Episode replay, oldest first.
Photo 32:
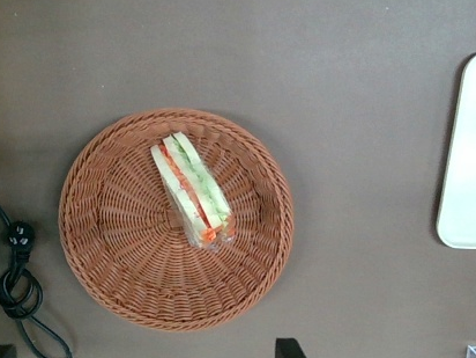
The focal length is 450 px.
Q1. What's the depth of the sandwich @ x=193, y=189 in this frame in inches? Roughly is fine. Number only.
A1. 20

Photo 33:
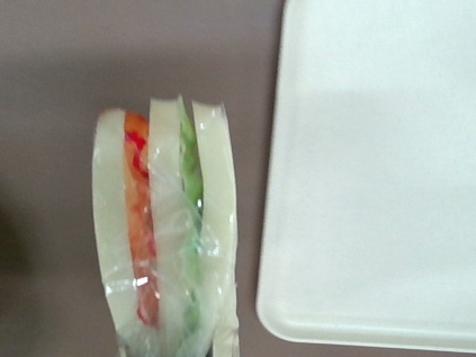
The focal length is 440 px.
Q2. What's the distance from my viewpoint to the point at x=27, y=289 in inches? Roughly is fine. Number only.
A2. 13

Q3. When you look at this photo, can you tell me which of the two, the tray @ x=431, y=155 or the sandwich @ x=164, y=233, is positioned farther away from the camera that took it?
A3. tray

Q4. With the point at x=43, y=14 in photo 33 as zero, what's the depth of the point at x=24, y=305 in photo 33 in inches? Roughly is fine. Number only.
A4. 3

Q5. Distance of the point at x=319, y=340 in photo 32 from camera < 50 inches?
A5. Yes.

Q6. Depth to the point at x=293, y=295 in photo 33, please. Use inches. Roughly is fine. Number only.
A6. 13

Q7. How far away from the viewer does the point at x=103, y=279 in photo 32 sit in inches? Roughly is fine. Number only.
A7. 23

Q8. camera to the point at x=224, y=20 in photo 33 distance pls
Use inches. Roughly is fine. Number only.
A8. 11

